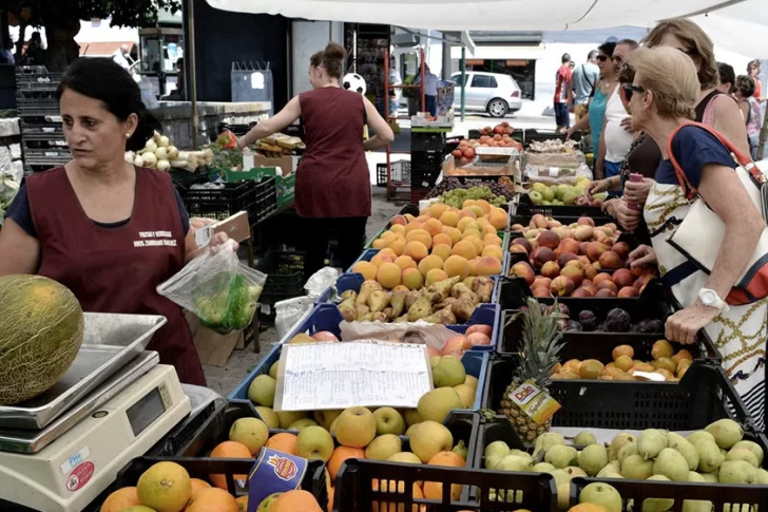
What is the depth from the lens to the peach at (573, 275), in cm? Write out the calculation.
Opposite edges: (562, 268), (581, 282)
True span across the line of sight ≈ 12.2 cm
Span in the image = √((581 - 562)² + (282 - 268)²) = 24 px
Focal length ≈ 710 px
Depth = focal length × true span / span in the image = 710 × 12.2 / 24 = 360.9 cm
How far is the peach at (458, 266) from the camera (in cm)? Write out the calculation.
Opposite edges: (443, 266), (470, 266)
True span across the line of sight ≈ 13.9 cm
Span in the image = 470 - 443 = 27 px
Depth = focal length × true span / span in the image = 710 × 13.9 / 27 = 365.5 cm
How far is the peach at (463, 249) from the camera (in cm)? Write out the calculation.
Opposite edges: (451, 249), (476, 249)
True span across the line of sight ≈ 13.5 cm
Span in the image = 476 - 451 = 25 px
Depth = focal length × true span / span in the image = 710 × 13.5 / 25 = 383.4 cm
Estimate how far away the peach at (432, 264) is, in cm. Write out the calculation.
Opposite edges: (418, 269), (443, 259)
True span across the line of sight ≈ 13.7 cm
Span in the image = √((443 - 418)² + (269 - 259)²) = 27 px
Depth = focal length × true span / span in the image = 710 × 13.7 / 27 = 360.3 cm
